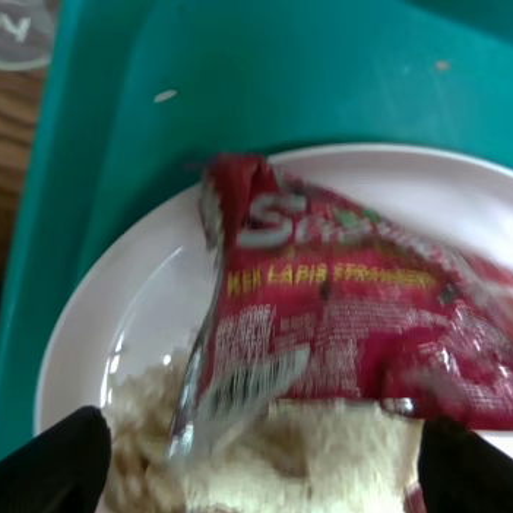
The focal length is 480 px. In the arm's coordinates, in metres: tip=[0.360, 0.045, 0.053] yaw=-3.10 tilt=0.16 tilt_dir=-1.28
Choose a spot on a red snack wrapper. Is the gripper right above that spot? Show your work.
Red snack wrapper: at (363, 313)
Spot straight below the gripper: (265, 385)
Offset right in the picture ≈ 0.025 m
Offset up in the picture ≈ 0.013 m
Picture right, in the arm's axes = (cos(yaw), sin(yaw)) = (cos(-3.10), sin(-3.10)) = (-0.999, -0.042)
Picture up, in the arm's axes = (-sin(yaw), cos(yaw)) = (0.042, -0.999)
Move = offset right × picture right + offset up × picture up = 0.025 × (-0.999, -0.042) + 0.013 × (0.042, -0.999) = (-0.024, -0.014) m
Target = tip + move = (0.360, 0.045) + (-0.024, -0.014) = (0.336, 0.031) m
Length of the move = √((-0.024)² + (-0.014)²) = 0.028 m
Lined up (within 0.02 m)? 0.028 ≥ 0.02, so no
